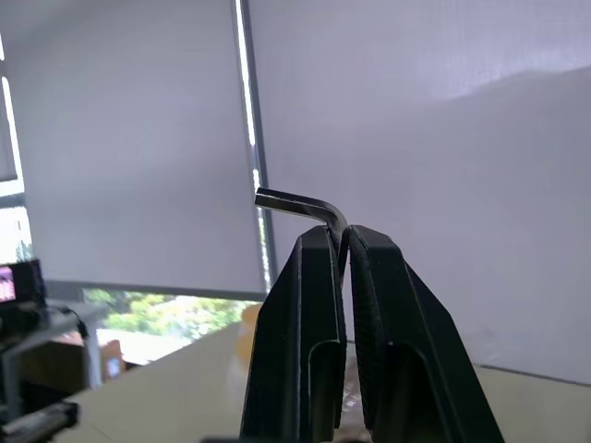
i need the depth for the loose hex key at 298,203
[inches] 4.1 inches
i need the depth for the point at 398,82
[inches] 25.6 inches
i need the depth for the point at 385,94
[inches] 26.2 inches
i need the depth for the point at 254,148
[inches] 33.2 inches
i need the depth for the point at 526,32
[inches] 20.4 inches
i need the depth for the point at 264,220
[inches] 33.6 inches
